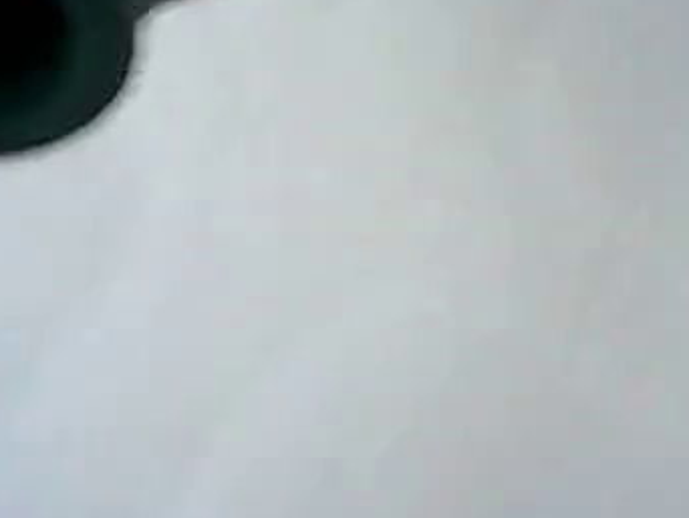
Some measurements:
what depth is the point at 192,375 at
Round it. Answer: 9 inches.
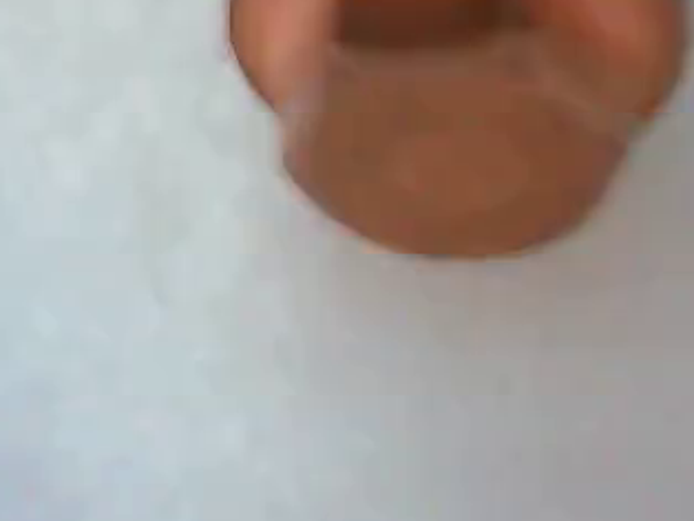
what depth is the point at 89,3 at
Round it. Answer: 5 inches.
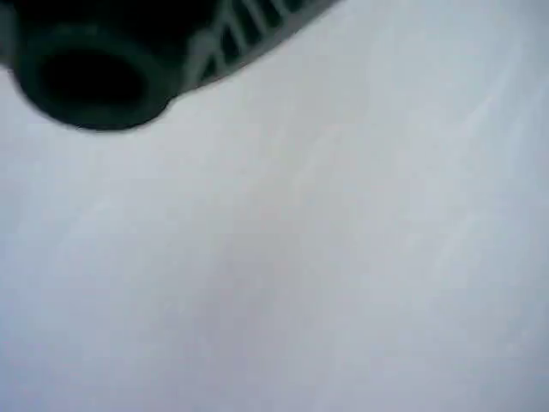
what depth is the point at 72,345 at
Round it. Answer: 12 inches.
